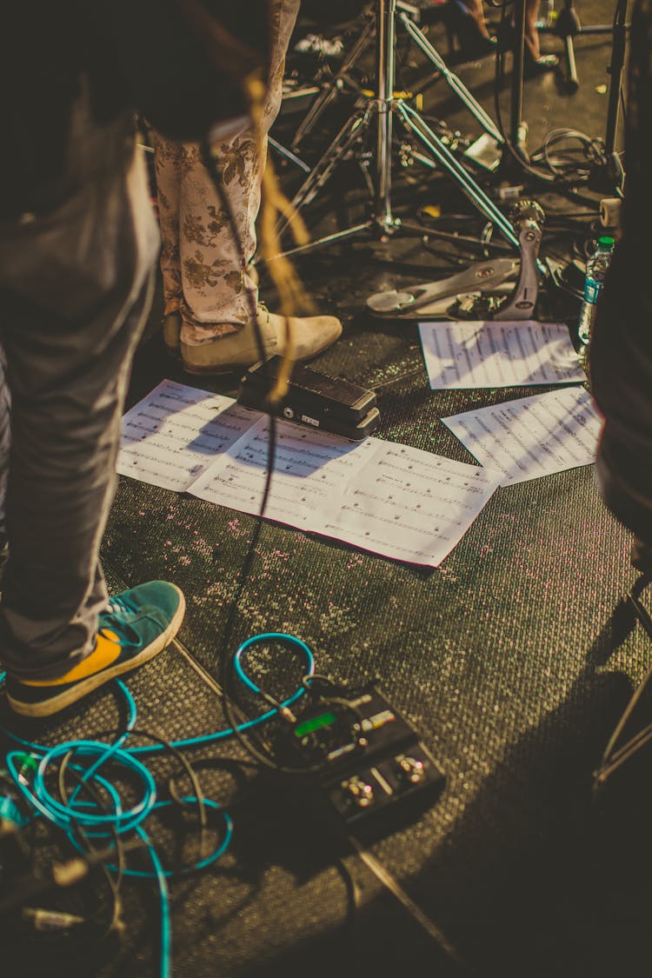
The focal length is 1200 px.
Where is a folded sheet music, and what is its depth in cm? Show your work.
Location: (305, 475)
Edge pixels: (123, 428), (472, 518)
Apparent span = √((472 − 123)² + (518 − 428)²) = 360 px
Actual span ≈ 57.3 cm
Depth = focal length × actual span ÷ apparent span = 1200 × 57.3 ÷ 360 = 191.0 cm
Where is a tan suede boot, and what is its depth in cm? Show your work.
Location: (273, 343)
Edge pixels: (182, 361), (341, 323)
Apparent span = √((341 − 182)² + (361 − 323)²) = 163 px
Actual span ≈ 28.6 cm
Depth = focal length × actual span ÷ apparent span = 1200 × 28.6 ÷ 163 = 210.6 cm
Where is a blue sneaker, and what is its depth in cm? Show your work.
Location: (110, 651)
Edge pixels: (16, 712), (181, 593)
Apparent span = √((181 − 16)² + (712 − 593)²) = 203 px
Actual span ≈ 27.6 cm
Depth = focal length × actual span ÷ apparent span = 1200 × 27.6 ÷ 203 = 163.2 cm
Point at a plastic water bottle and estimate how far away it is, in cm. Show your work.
Location: (594, 287)
Edge pixels: (581, 342), (605, 236)
Apparent span = √((605 − 581)² + (342 − 236)²) = 109 px
Actual span ≈ 19.4 cm
Depth = focal length × actual span ÷ apparent span = 1200 × 19.4 ÷ 109 = 213.6 cm
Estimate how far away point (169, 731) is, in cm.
158.2
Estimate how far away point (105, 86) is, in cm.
128.1
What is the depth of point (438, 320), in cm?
224.0
